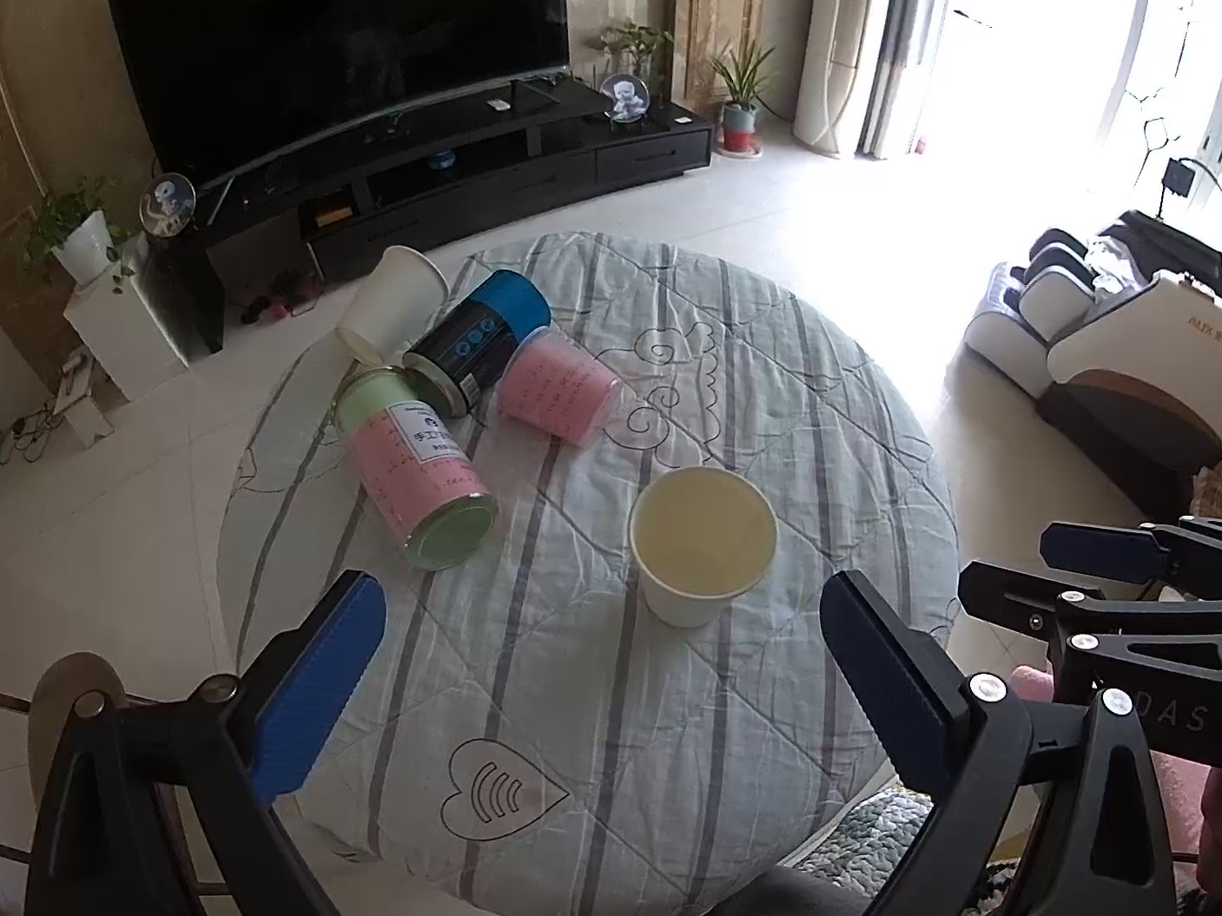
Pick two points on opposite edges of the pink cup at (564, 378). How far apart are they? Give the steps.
True size ~ 6.3 cm
Opposite edges: (540, 428), (581, 346)
Size in pixels = sqrt((581 - 540)**2 + (428 - 346)**2) = 92 px
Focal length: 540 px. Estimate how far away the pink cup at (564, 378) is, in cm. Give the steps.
Distance = focal length * true size / size in pixels = 540 * 6.3 / 92 = 37.0 cm
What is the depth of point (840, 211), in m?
1.924
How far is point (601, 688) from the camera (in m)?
0.282
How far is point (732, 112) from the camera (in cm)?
207.2
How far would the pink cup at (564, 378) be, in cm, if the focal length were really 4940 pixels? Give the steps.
Distance = focal length * true size / size in pixels = 4940 * 6.3 / 92 = 338.3 cm
